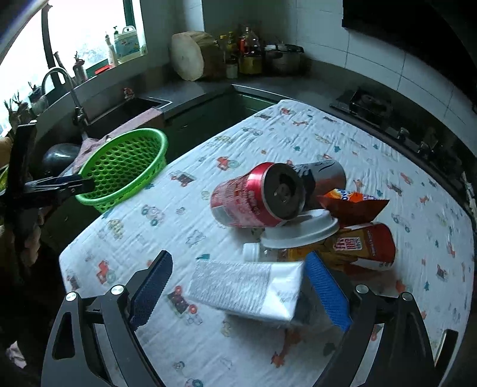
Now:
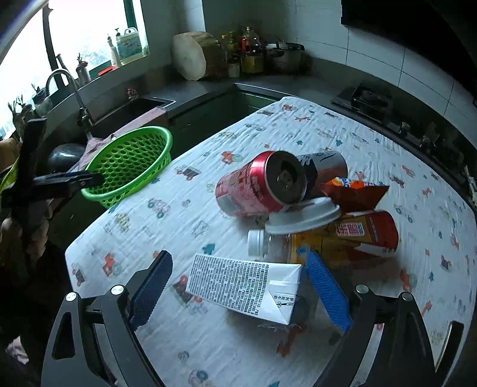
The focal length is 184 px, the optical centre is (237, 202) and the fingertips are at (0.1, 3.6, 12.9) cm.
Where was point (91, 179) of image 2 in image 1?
[82, 185]
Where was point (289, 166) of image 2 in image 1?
[287, 178]
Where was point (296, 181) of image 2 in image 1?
[294, 195]
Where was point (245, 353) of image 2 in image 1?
[241, 362]
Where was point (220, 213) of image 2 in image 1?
[215, 222]
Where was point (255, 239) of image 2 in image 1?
[250, 252]
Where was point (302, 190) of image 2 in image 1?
[299, 203]
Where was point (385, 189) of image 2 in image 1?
[384, 203]
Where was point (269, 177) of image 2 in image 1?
[266, 191]
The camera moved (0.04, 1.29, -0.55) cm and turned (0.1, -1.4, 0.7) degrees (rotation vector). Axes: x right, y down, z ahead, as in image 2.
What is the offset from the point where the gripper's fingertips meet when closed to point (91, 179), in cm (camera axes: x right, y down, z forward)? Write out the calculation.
Same point in image 1: (82, 185)
Lens distortion: too large to triangulate
Depth by eye ≈ 18.6 cm
Right of the camera ≈ -19.5 cm
Down from the camera ≈ -3.2 cm
Offset = (right, down, depth) - fingertips = (-19.5, -3.2, 18.6) - (0.1, 3.6, 12.9) = (-19.6, -6.8, 5.7) cm
Between the fingers? no
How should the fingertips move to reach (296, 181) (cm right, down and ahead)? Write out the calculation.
Same point in image 1: (294, 195)
Lens distortion: small
Corrected for the turn = (294, 195) rotated by (-0.1, 1.4, -0.7) degrees = (299, 195)
Shift in y = 195 - 181 = 14 px
Pixels from centre = 195 - 202 = -7 px
Depth = (focal length * move down - pixels from centre * move ahead) / shift = (184 * 1.29 - (-7) * (-0.55)) / 14 = (237.36 - 3.85) / 14 = 233.51 / 14 = 16.7 cm
Right of the camera ≈ 5.5 cm
Down from the camera ≈ -2.0 cm
Offset = (right, down, depth) - fingertips = (5.5, -2.0, 16.7) - (0.1, 3.6, 12.9) = (5.4, -5.6, 3.8) cm
Between the fingers? no
